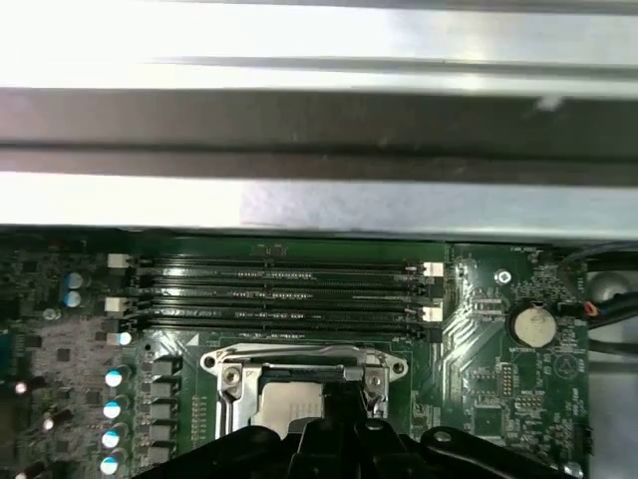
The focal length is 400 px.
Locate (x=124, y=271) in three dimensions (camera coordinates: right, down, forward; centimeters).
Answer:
(-9.1, 1.3, 18.5)

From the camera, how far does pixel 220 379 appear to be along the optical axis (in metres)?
0.192

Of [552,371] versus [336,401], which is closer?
[336,401]

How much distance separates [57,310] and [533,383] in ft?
0.797

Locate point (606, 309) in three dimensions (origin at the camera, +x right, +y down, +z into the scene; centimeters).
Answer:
(15.3, 3.5, 20.6)

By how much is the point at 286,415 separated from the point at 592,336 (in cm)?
16.8

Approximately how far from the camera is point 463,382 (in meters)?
0.196

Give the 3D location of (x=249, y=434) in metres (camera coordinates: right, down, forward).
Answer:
(-0.018, 0.052, 0.108)

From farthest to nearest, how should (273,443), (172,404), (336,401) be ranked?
(172,404), (336,401), (273,443)

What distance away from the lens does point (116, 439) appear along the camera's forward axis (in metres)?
0.187

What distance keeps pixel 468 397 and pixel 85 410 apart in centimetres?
19.2

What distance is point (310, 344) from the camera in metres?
0.196

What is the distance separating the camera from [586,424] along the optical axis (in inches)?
7.67

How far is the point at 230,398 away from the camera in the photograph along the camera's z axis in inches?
7.55

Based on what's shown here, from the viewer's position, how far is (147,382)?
7.73 inches

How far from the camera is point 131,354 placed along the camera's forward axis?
0.649ft

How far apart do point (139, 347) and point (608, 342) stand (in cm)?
24.8

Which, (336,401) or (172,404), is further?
(172,404)

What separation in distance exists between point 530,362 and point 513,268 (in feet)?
0.156

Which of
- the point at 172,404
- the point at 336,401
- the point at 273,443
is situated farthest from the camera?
the point at 172,404

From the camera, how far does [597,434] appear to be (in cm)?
20.7

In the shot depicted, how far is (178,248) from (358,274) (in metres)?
0.091
